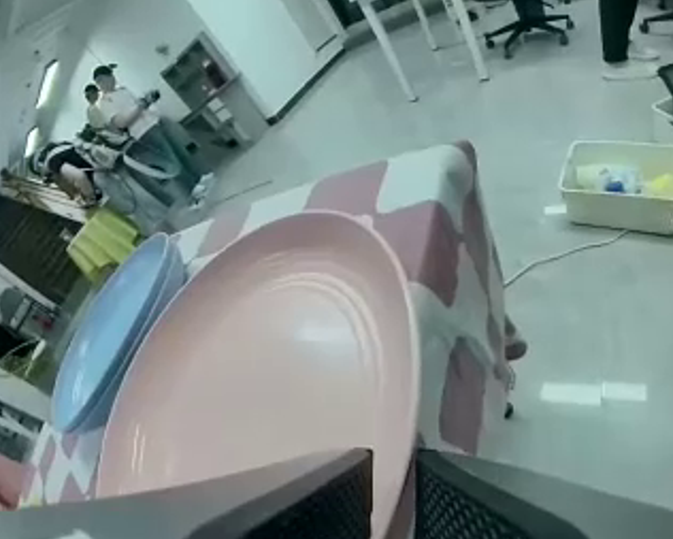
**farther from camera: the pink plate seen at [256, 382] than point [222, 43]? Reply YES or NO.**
NO.

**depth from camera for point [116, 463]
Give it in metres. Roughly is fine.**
It's about 0.20 metres away.

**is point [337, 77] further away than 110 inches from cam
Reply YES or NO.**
YES.

